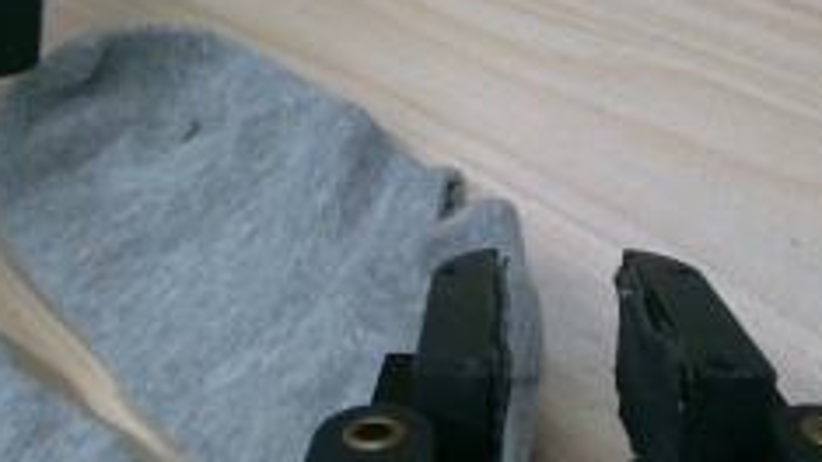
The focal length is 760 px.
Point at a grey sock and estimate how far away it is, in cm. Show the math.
Location: (232, 232)
Opposite edges: (174, 438), (373, 121)
Apparent size = sqrt((373 - 174)^2 + (438 - 121)^2) = 374 px
True size ≈ 8.1 cm
Depth = focal length * true size / apparent size = 760 * 8.1 / 374 = 16.5 cm
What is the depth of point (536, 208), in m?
0.16
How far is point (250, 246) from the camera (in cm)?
16.9
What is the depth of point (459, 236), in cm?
15.0
